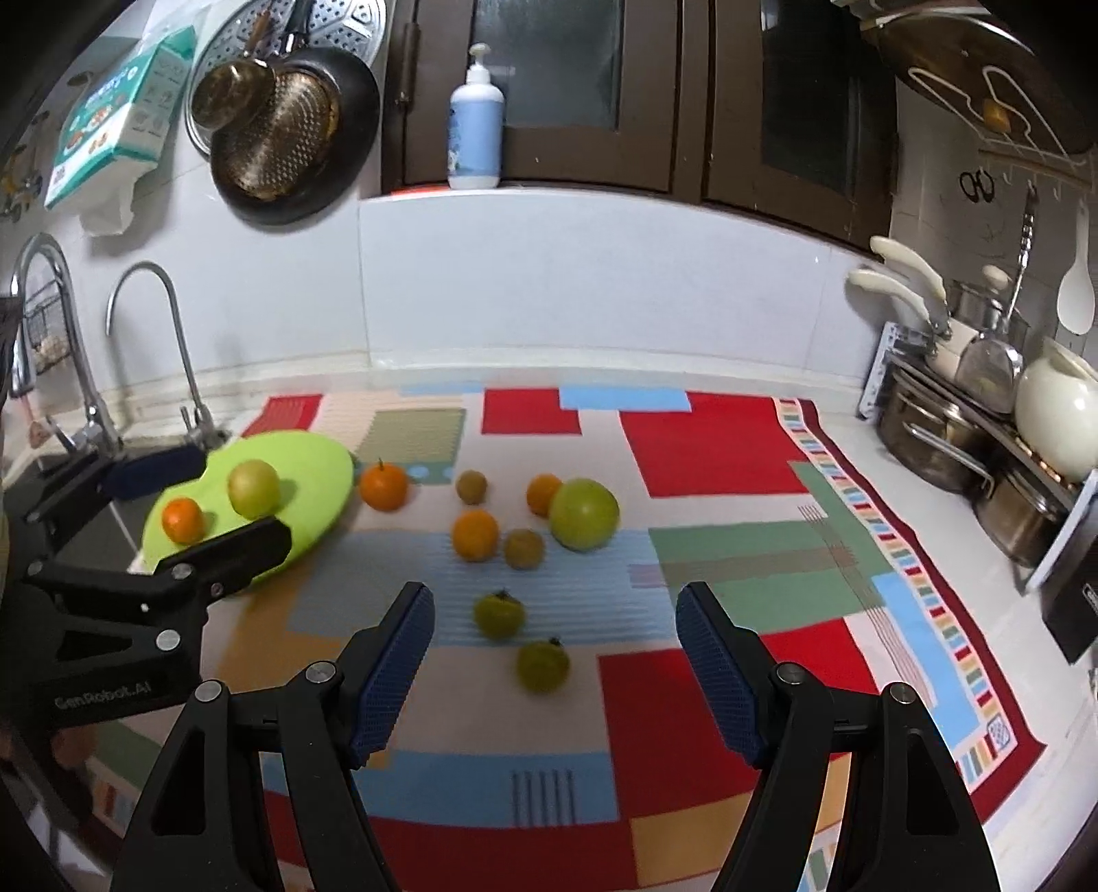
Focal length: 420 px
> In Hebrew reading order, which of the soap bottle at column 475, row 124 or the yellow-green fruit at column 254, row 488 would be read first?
the soap bottle
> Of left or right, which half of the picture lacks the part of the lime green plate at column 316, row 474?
right
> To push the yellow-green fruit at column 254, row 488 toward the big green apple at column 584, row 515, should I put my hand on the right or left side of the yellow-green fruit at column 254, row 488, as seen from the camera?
left
